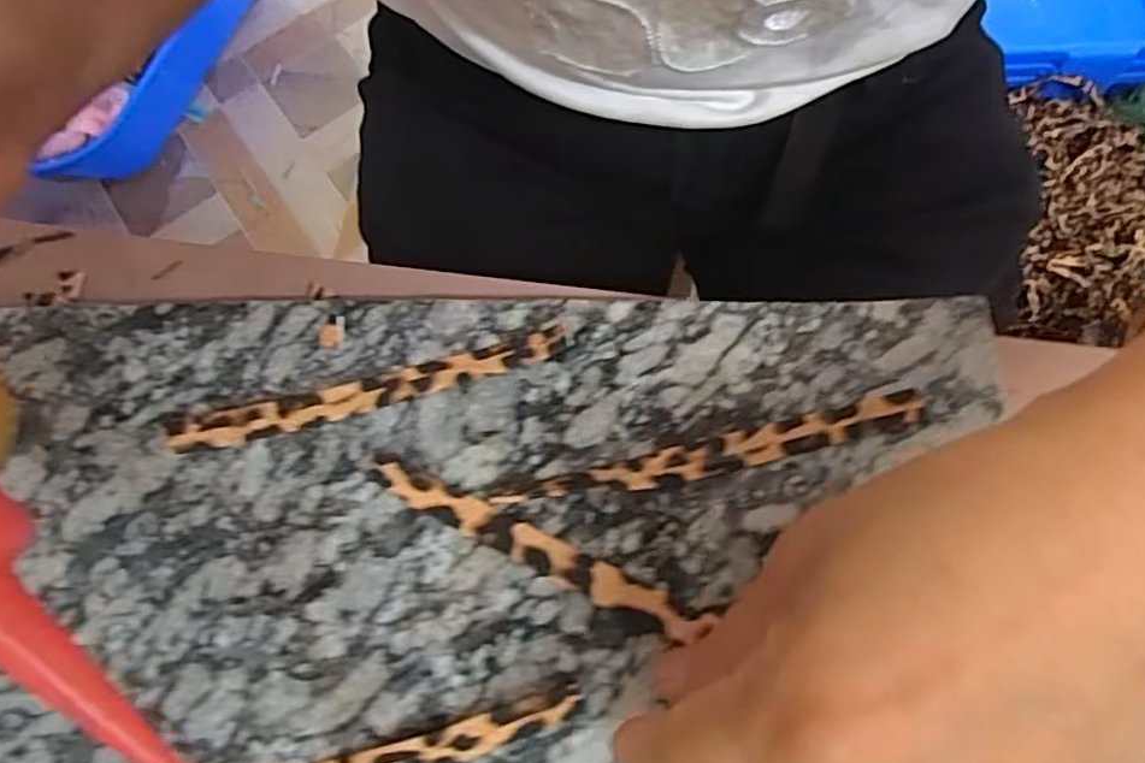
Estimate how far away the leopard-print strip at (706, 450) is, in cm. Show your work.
Edge pixels: (497, 502), (923, 398)
Physical size ~ 13.4 cm
Apparent size = sqrt((923 - 497)**2 + (502 - 398)**2) = 439 px
Focal length ~ 720 px
Depth = focal length * physical size / apparent size = 720 * 13.4 / 439 = 22.0 cm
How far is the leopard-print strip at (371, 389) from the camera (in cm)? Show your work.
Edge pixels: (167, 442), (570, 339)
Physical size ~ 13.4 cm
Apparent size = sqrt((570 - 167)**2 + (442 - 339)**2) = 416 px
Depth = focal length * physical size / apparent size = 720 * 13.4 / 416 = 23.2 cm
